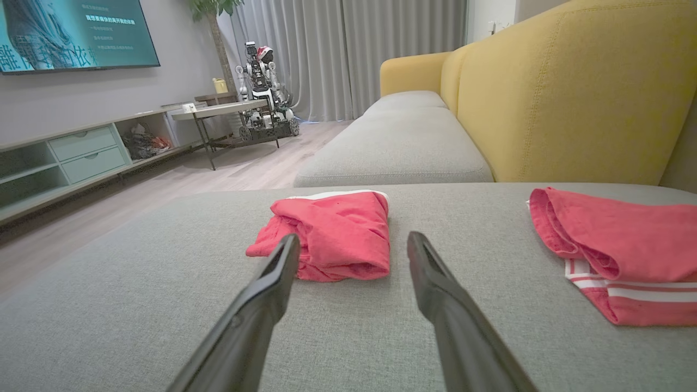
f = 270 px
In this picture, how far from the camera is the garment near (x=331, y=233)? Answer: About 0.28m
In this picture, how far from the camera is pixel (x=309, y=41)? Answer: About 3.60m
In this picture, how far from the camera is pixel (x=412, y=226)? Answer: About 0.36m
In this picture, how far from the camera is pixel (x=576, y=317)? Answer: About 0.22m
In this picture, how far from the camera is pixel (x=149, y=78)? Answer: About 2.54m
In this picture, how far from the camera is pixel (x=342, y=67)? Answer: About 3.66m
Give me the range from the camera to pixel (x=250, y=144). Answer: About 2.82m
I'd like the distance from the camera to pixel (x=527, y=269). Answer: About 0.27m
